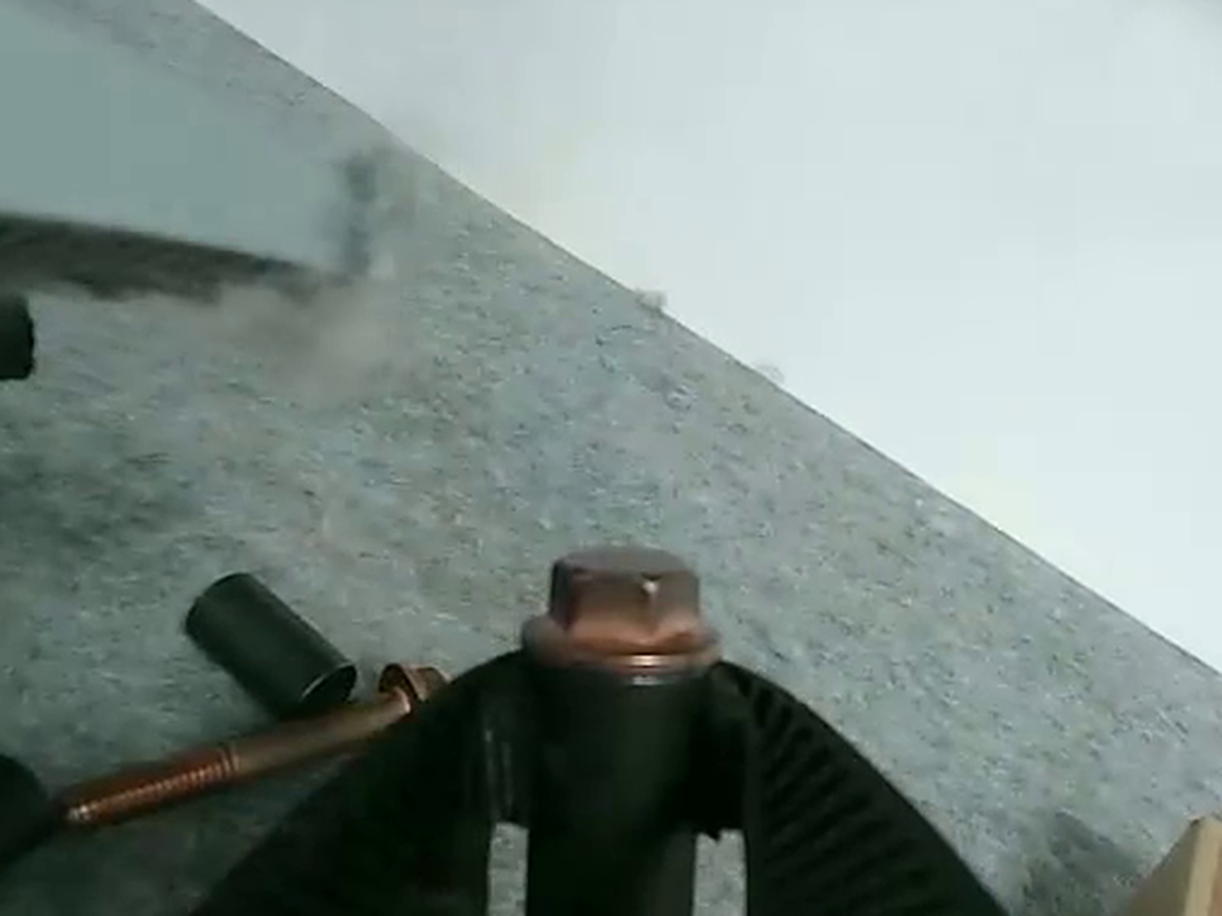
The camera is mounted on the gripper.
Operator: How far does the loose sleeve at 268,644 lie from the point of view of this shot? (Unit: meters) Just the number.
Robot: 0.225
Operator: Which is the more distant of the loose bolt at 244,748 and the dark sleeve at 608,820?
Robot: loose bolt
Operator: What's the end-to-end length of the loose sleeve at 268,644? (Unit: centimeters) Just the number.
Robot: 3.7
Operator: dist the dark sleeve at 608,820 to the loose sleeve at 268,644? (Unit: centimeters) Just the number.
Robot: 13.7
